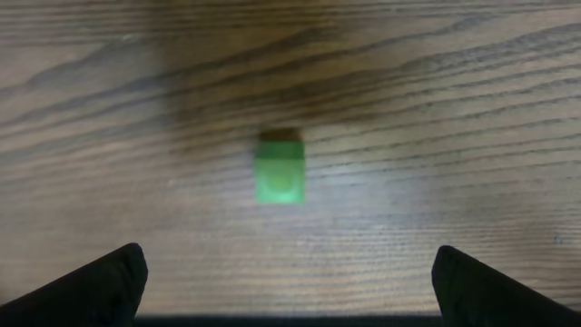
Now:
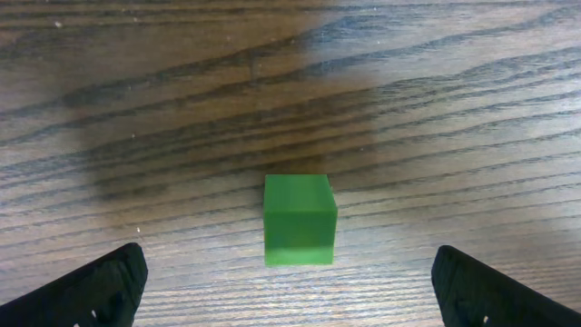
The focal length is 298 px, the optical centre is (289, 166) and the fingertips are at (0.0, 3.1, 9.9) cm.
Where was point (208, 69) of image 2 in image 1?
[220, 65]
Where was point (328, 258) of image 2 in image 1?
[302, 199]
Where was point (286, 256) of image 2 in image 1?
[270, 196]
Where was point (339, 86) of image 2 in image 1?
[309, 77]
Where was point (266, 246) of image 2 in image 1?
[256, 188]
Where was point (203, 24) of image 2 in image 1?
[216, 35]
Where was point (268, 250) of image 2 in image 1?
[257, 190]
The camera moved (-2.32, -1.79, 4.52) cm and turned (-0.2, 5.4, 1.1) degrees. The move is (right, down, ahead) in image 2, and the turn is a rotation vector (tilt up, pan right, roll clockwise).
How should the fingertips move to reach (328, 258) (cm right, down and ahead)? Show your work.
In image 1: (302, 199)
Lens distortion: small
Without the rotation = (302, 199) rotated by (0.2, -5.4, -1.1) degrees = (275, 198)
Parallax in y = 198 − 258 = -60 px
Pixels from centre = 198 − 166 = 32 px
Depth = (focal length × move down − pixels from centre × move ahead) ÷ parallax = (298 × (-1.79) − 32 × 4.52) ÷ (-60) = (-533.42 − 144.64) ÷ (-60) = -678.06 ÷ (-60) = 11.3 cm
Right of the camera = (x − centre x) × depth ÷ focal length = (328 − 289) × 11.3 ÷ 298 = 1.5 cm
Down from the camera = (y − centre y) × depth ÷ focal length = (258 − 166) × 11.3 ÷ 298 = 3.5 cm
Offset = (right, down, depth) − fingertips = (1.5, 3.5, 11.3) − (0.0, 3.1, 9.9) = (1.5, 0.4, 1.4) cm
Between the fingers? maybe
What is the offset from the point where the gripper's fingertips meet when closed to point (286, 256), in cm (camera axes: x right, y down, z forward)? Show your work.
In image 1: (270, 196)
Lens distortion: small
Without the rotation = (270, 196) rotated by (0.2, -5.4, -1.1) degrees = (242, 196)
Parallax in y = 196 − 256 = -60 px
Pixels from centre = 196 − 166 = 30 px
Depth = (focal length × move down − pixels from centre × move ahead) ÷ parallax = (298 × (-1.79) − 30 × 4.52) ÷ (-60) = (-533.42 − 135.6) ÷ (-60) = -669.02 ÷ (-60) = 11.2 cm
Right of the camera = (x − centre x) × depth ÷ focal length = (286 − 289) × 11.2 ÷ 298 = -0.1 cm
Down from the camera = (y − centre y) × depth ÷ focal length = (256 − 166) × 11.2 ÷ 298 = 3.4 cm
Offset = (right, down, depth) − fingertips = (-0.1, 3.4, 11.2) − (0.0, 3.1, 9.9) = (-0.1, 0.3, 1.3) cm
Between the fingers? maybe
